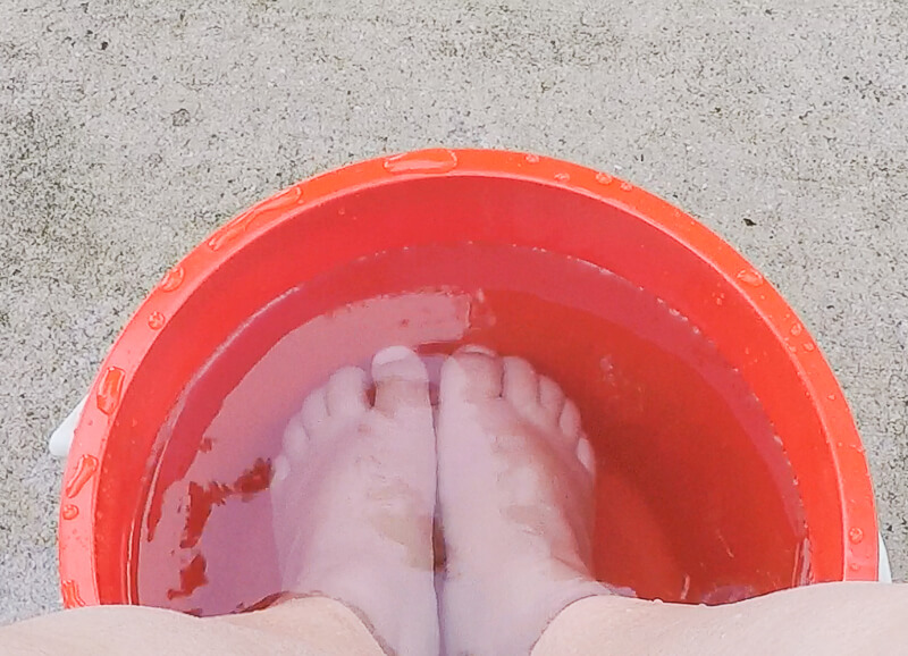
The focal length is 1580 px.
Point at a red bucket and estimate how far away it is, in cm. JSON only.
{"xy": [507, 285], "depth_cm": 62.4}
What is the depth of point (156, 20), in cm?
69.9
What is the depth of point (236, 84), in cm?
69.1
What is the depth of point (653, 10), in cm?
70.5
